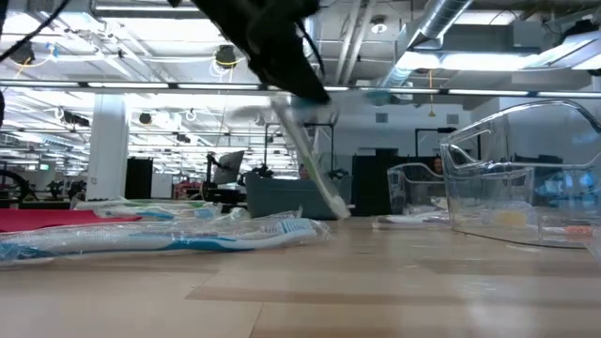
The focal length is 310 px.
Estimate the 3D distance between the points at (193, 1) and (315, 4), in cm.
13.5
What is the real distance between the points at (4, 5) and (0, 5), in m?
0.005
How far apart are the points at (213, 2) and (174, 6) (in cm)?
6.4
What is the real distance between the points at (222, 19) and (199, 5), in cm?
3.5
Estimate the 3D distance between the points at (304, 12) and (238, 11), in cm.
8.5
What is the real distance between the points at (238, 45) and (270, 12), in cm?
9.1
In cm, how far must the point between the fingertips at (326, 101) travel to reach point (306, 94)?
2.8
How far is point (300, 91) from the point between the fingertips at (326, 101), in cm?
3.5
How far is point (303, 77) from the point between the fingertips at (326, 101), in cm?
4.0
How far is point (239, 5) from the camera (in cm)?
31.9
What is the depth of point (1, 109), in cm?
39.6
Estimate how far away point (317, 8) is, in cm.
36.3
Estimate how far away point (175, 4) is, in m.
0.35
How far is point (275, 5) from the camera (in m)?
0.26
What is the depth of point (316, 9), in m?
0.37
